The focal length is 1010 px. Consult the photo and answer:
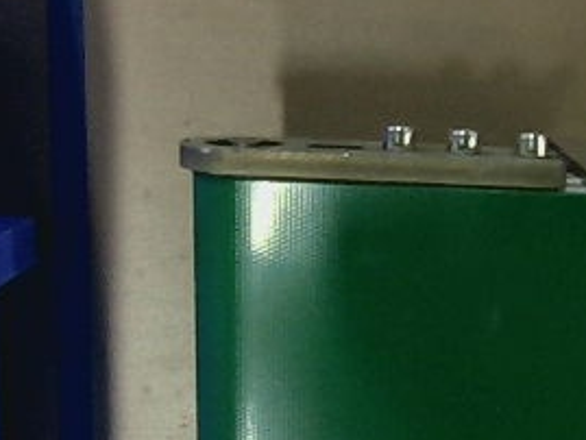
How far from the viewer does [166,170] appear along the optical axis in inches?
11.35

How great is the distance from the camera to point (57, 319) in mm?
301

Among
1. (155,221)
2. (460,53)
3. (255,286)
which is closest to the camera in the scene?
(255,286)

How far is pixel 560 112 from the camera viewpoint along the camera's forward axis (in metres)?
0.271

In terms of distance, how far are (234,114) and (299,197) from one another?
75 millimetres

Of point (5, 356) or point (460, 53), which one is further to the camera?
point (5, 356)

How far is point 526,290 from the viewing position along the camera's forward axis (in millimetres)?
212

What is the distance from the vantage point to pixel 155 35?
0.924 ft

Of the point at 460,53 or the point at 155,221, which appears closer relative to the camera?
the point at 460,53

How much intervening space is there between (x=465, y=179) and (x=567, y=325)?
0.128 feet

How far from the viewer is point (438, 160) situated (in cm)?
21.0

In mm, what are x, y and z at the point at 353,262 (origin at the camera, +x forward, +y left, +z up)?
(216, -13, -9)

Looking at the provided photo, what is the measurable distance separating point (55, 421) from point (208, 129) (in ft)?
0.328

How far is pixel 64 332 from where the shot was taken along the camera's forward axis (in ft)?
0.991

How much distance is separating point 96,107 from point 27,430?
0.326ft

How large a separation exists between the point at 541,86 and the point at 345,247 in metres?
0.089

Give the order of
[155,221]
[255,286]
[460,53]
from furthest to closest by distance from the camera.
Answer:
[155,221] > [460,53] > [255,286]

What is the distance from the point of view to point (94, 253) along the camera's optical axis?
296mm

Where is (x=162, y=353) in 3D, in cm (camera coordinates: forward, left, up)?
(30.0, 3.8, -3.9)

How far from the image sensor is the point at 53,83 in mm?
288

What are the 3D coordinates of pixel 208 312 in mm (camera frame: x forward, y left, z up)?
(225, 19, -20)

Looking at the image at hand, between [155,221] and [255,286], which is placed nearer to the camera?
[255,286]

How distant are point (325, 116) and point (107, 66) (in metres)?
0.060
